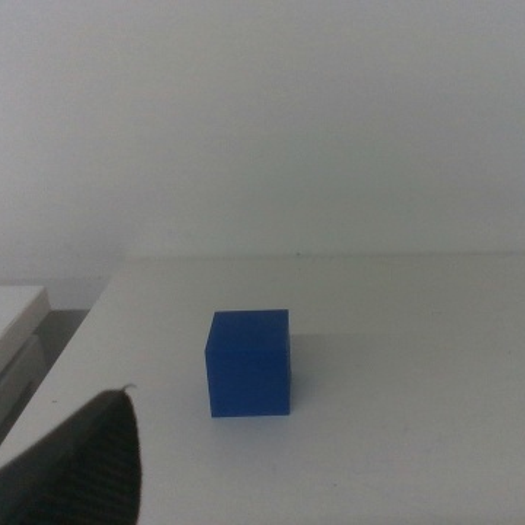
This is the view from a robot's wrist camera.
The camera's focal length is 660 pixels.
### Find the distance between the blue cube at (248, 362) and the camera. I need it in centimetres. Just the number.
40.6

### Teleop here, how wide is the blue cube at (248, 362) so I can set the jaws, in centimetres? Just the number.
5.2

